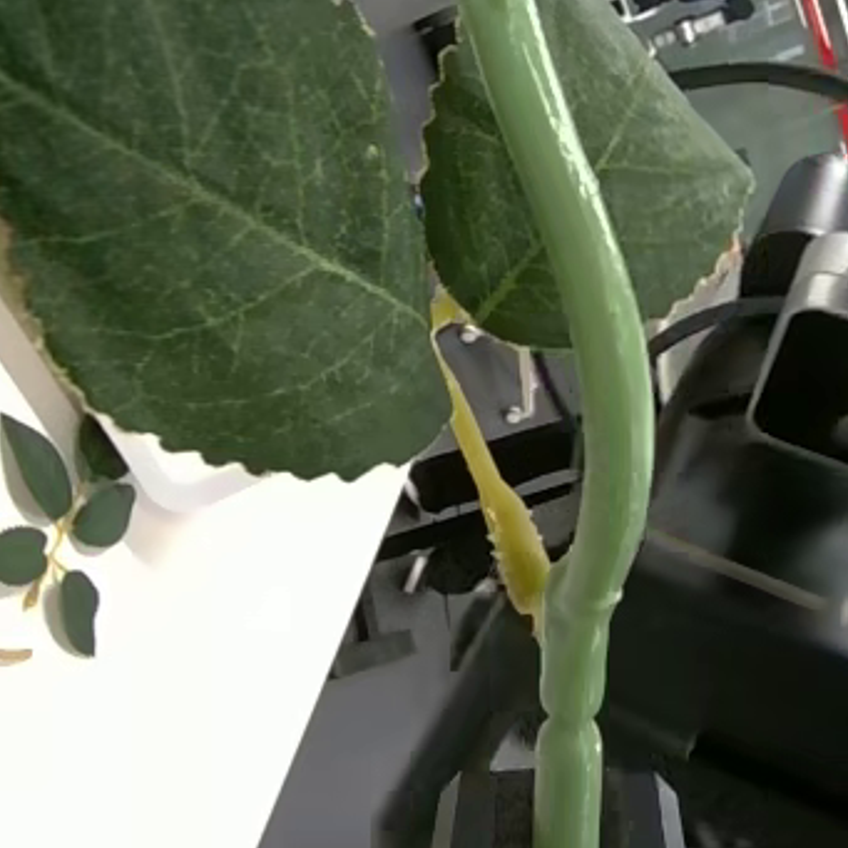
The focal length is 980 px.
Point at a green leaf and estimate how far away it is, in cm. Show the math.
Pixel: (36, 458)
Endpoints: (16, 420), (65, 513)
Size in the image = sqrt((65 - 16)**2 + (513 - 420)**2) = 105 px
Real size ~ 5.3 cm
Distance from the camera = focal length * real size / size in the image = 980 * 5.3 / 105 = 49.5 cm
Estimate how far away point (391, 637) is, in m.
2.24
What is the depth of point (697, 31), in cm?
464.5
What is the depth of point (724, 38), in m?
4.65
